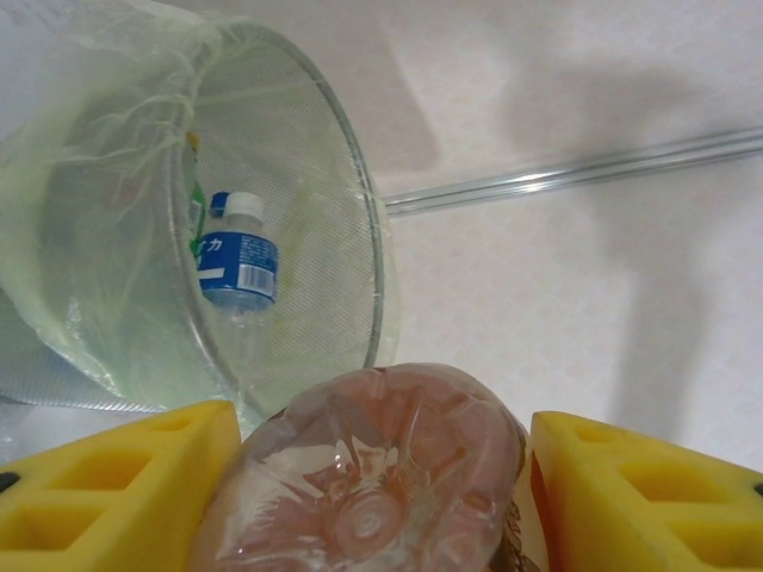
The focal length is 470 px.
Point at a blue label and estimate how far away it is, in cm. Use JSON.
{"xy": [236, 261], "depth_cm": 34.1}
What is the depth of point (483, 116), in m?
0.702
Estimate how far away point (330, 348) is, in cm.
40.4
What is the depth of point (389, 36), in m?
0.558
